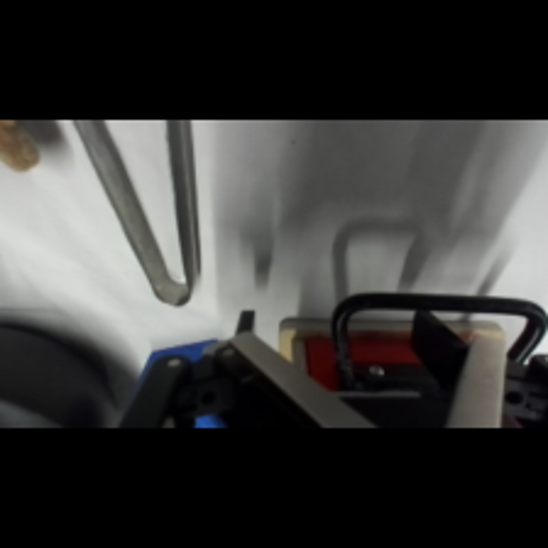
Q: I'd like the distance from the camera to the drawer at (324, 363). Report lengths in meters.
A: 0.182 m
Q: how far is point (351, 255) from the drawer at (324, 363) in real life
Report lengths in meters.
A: 0.068 m
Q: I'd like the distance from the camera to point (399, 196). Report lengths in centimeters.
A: 15.4 cm
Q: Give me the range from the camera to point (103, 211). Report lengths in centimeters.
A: 16.3 cm
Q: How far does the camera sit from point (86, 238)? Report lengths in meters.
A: 0.172 m
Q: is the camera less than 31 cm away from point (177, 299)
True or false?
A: true
